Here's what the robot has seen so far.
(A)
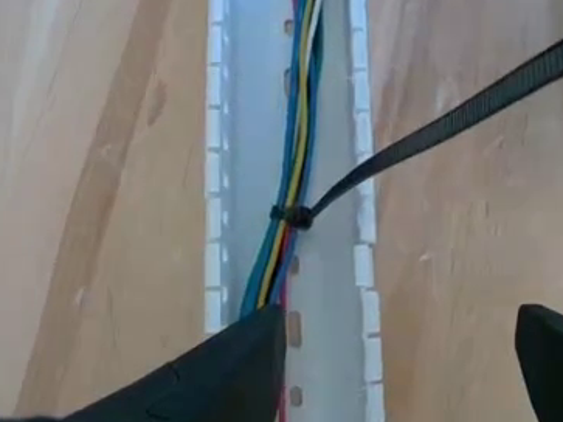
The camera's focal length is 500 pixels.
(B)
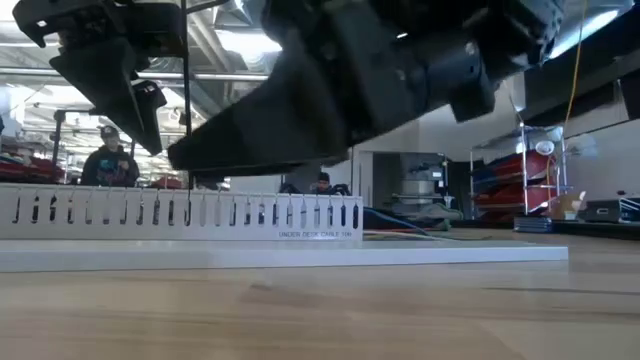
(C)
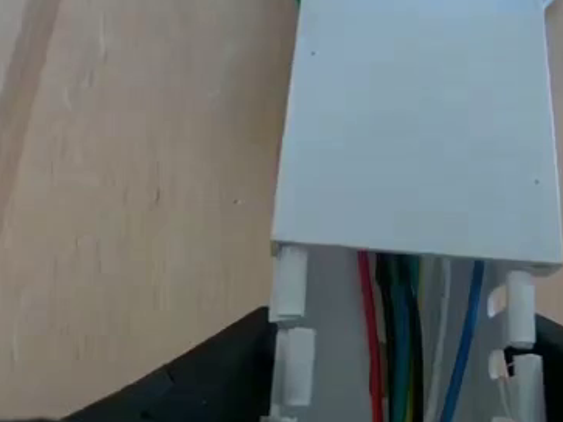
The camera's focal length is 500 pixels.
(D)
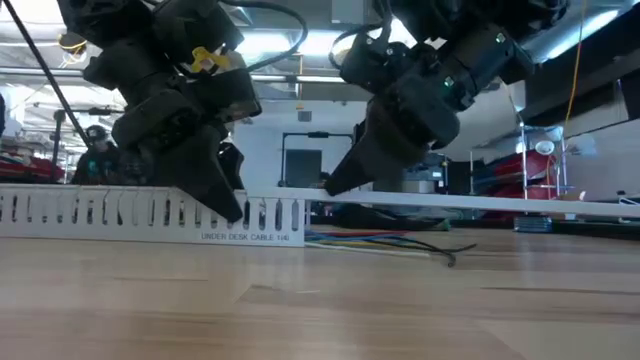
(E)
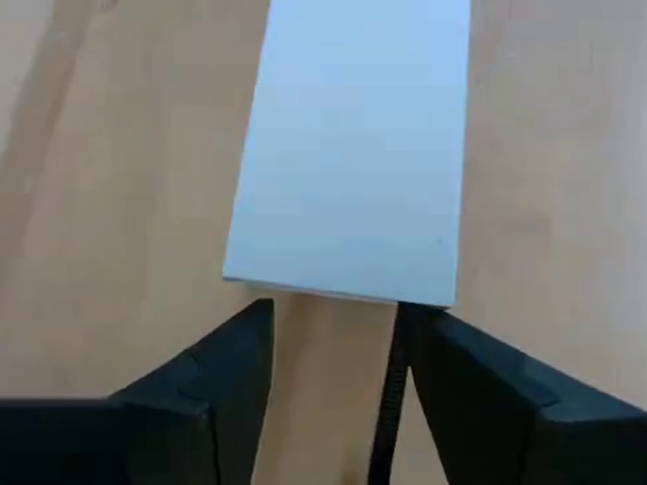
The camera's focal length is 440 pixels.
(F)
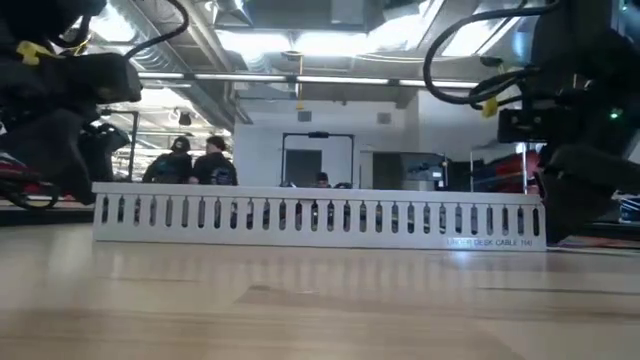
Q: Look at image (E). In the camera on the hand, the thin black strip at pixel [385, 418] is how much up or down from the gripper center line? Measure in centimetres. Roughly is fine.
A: down: 4
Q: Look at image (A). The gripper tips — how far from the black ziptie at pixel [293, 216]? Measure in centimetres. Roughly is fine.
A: 10
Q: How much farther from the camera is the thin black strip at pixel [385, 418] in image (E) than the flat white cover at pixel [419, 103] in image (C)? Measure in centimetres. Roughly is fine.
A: 4
